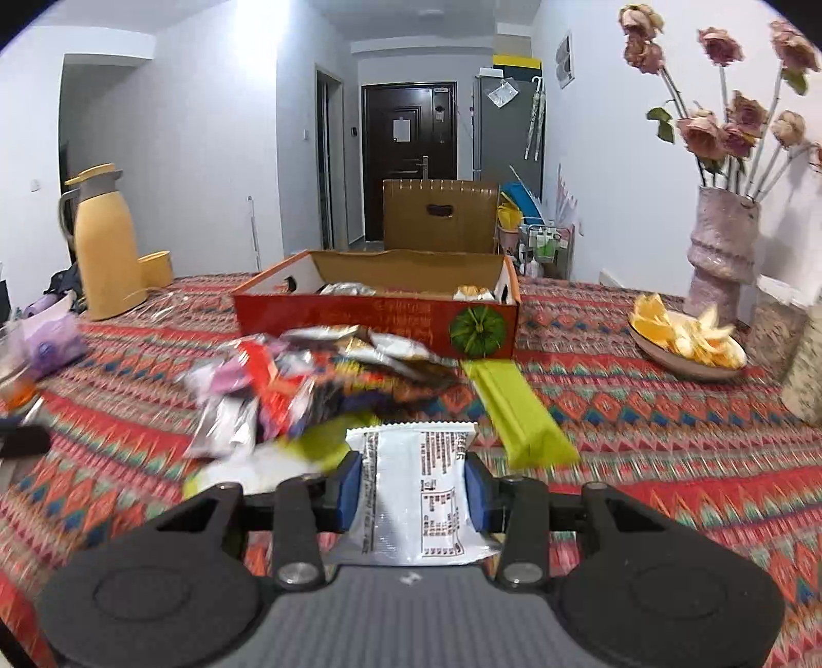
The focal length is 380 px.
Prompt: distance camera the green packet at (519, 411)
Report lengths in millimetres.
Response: 287 mm

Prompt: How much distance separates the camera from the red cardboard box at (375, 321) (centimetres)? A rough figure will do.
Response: 40 cm

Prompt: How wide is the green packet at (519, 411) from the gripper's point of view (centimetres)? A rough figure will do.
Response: 4 cm

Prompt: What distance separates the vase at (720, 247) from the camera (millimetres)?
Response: 442 mm

